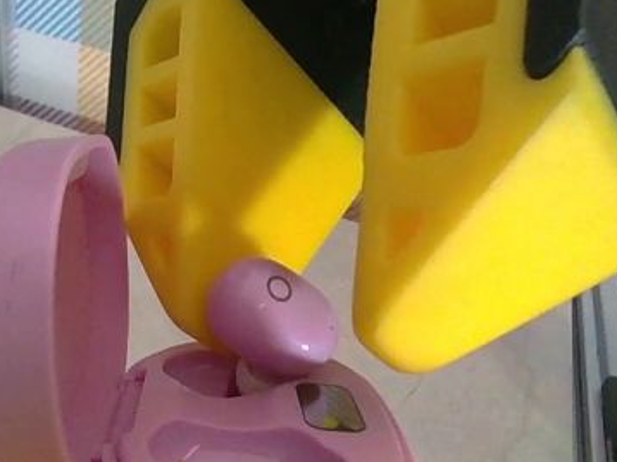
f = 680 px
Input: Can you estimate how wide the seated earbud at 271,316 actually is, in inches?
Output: Best guess: 0.6 in.
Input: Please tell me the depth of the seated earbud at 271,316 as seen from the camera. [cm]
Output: It's 9.6 cm away.
